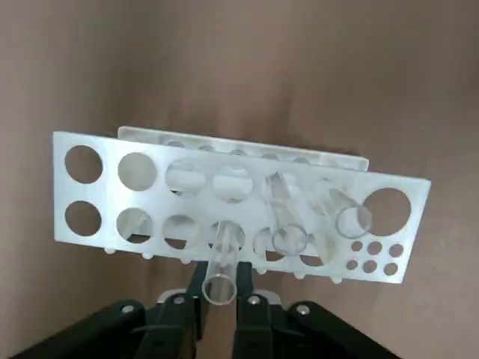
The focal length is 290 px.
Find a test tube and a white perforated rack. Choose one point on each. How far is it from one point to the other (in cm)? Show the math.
Test tube: pixel (288, 237), depth: about 16.8 cm
White perforated rack: pixel (197, 168), depth: about 16.6 cm
Gap across the image: about 6.6 cm
Depth gap = 16.8 - 16.6 = 0.2 cm
Total distance = sqrt(gap across the image^2 + depth gap^2) = sqrt(6.6^2 + 0.2^2) = 6.6 cm
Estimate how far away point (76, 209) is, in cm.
27.7
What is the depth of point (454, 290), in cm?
28.9
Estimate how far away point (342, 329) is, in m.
0.091
